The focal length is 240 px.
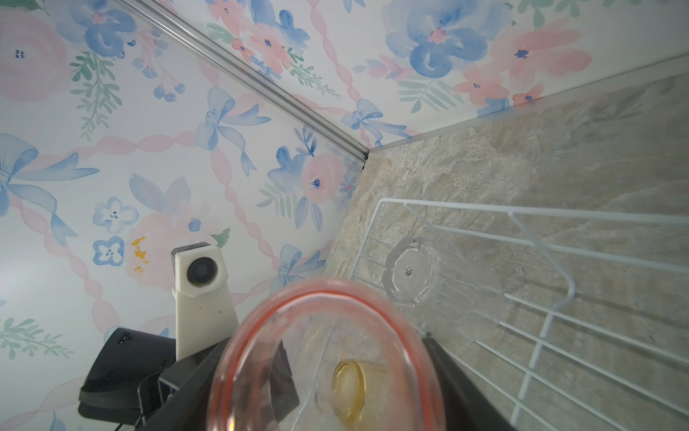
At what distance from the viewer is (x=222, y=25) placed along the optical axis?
1.617 feet

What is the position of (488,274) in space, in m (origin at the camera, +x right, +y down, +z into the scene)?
(0.186, 0.063, 0.276)

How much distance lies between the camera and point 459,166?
14.76 inches

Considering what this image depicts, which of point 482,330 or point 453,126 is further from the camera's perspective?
point 453,126

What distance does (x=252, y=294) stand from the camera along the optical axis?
0.644 m

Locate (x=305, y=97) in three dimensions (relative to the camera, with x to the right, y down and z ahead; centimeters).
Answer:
(-5.2, -27.9, 60.7)

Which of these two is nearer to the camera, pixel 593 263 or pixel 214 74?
pixel 593 263

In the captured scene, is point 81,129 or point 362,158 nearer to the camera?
point 81,129

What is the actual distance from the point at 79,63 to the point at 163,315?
0.522 metres

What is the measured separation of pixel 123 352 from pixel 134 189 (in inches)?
16.63

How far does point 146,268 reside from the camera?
54.0 centimetres

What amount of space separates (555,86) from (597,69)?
0.038m

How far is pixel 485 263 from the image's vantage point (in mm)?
286

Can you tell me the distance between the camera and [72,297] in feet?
1.611

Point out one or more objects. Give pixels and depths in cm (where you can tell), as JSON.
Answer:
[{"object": "pink tumbler", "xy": [327, 358], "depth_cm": 7.5}, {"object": "white wire dish rack", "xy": [522, 213]}, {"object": "clear tumbler", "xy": [410, 272]}]

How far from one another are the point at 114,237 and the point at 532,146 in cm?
74.2

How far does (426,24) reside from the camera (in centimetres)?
30.8

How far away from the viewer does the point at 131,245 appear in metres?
0.525
